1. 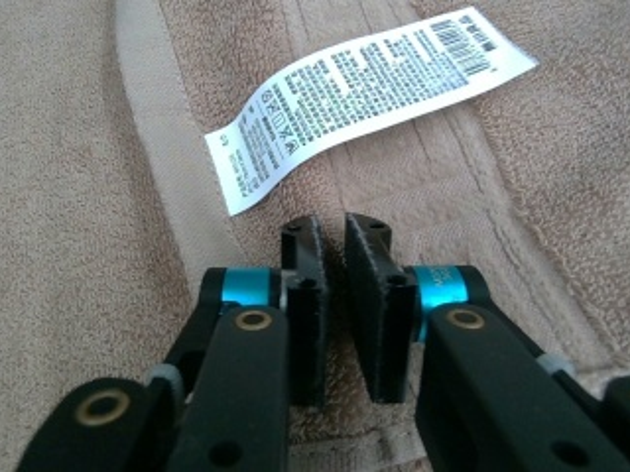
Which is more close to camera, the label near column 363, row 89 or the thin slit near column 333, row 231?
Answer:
the thin slit
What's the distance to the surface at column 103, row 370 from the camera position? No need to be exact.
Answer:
96 mm
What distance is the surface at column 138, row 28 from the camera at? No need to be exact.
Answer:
169 mm
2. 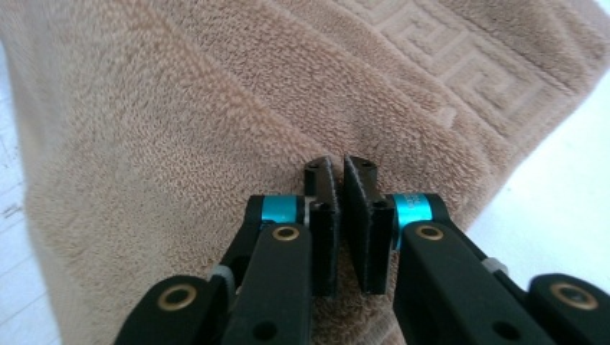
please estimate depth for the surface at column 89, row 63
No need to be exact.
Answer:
141 mm
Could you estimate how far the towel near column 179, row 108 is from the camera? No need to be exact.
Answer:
132 mm
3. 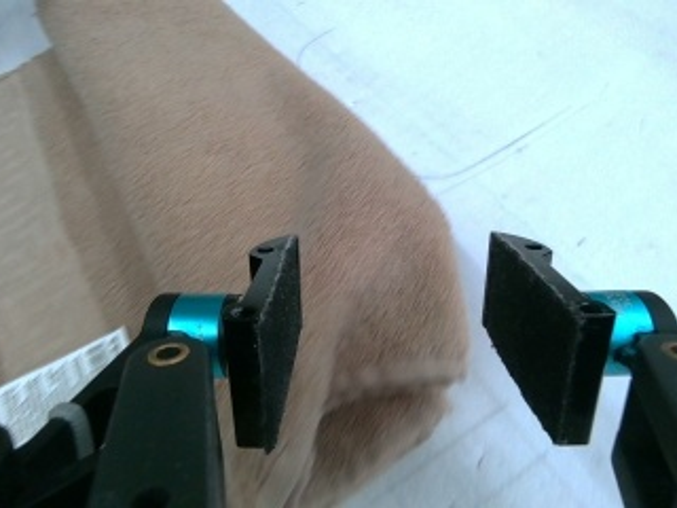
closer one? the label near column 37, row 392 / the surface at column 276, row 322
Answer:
the surface at column 276, row 322
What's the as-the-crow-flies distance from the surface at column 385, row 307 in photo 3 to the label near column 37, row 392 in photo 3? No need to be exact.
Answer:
150 mm
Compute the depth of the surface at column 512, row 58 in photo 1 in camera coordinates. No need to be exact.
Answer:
151 mm
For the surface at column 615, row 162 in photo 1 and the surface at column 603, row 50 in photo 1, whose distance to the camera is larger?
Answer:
the surface at column 603, row 50 in photo 1
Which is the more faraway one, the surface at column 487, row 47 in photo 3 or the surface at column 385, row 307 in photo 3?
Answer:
the surface at column 487, row 47 in photo 3
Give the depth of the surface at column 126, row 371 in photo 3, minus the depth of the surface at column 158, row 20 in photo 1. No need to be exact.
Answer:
-106 mm
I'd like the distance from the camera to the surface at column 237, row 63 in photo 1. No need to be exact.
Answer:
155 mm
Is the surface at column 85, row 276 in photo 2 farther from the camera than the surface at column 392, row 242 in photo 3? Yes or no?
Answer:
no
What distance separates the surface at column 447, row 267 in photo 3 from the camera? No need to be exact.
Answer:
159 mm
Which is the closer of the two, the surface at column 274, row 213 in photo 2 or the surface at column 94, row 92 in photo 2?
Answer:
the surface at column 274, row 213 in photo 2
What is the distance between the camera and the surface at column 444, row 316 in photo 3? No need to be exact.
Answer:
145 mm
